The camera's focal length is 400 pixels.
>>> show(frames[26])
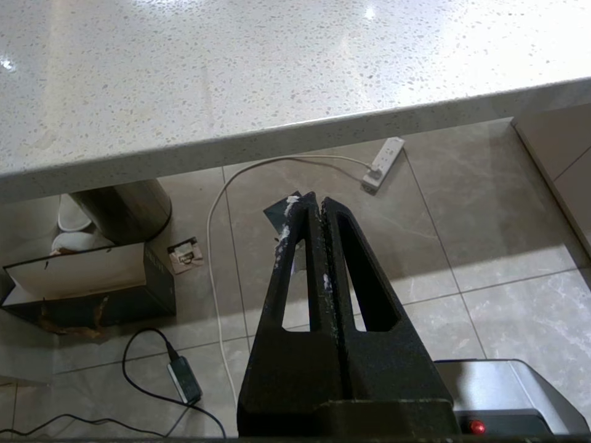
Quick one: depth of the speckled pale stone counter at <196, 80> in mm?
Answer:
336
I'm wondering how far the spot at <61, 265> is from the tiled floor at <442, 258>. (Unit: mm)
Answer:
1005
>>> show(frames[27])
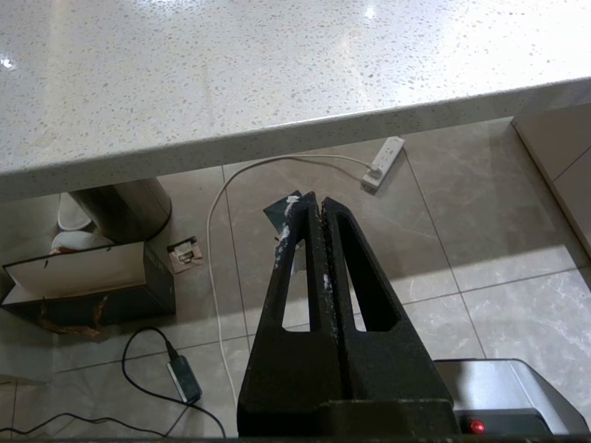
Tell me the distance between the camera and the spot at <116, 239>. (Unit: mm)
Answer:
1131
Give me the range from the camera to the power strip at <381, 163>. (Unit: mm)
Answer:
1301
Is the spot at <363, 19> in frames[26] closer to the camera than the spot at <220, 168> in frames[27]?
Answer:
yes
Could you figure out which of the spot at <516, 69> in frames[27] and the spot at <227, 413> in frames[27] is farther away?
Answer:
spot at <227, 413> in frames[27]
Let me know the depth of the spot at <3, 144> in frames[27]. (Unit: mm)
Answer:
305
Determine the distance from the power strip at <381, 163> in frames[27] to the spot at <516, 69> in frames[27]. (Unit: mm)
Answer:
956
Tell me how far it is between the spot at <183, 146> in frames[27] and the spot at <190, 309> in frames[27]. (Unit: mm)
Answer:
875
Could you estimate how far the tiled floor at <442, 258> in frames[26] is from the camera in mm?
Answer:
1195
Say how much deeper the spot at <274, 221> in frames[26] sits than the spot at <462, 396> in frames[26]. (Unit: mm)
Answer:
458
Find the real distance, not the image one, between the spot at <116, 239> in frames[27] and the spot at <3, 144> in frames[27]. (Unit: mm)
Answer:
880
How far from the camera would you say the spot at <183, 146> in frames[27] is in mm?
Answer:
309
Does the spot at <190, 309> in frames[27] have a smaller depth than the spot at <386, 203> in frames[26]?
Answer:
yes
